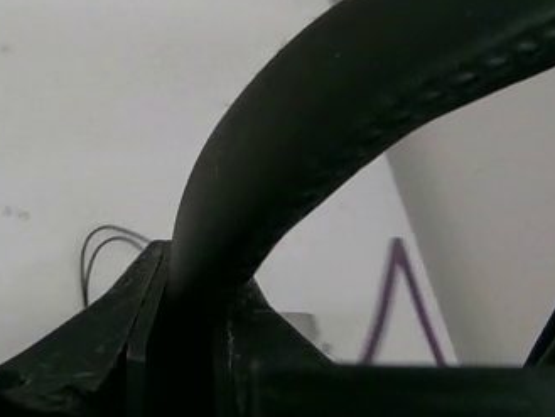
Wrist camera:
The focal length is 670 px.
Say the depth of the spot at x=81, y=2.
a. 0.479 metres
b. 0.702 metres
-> b
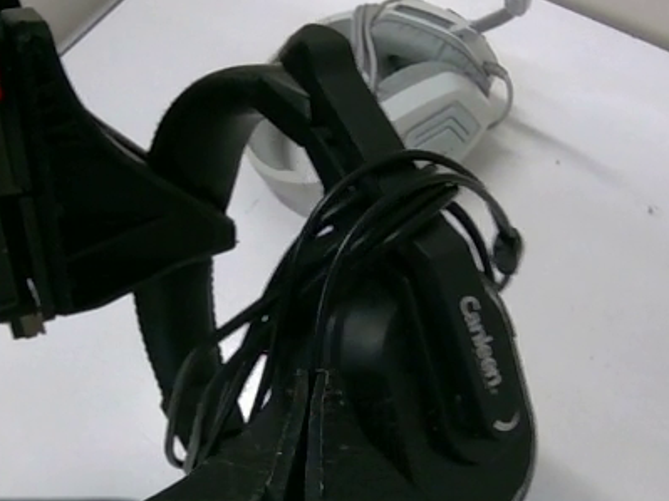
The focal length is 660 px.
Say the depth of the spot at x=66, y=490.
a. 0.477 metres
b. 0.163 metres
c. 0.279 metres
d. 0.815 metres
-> a
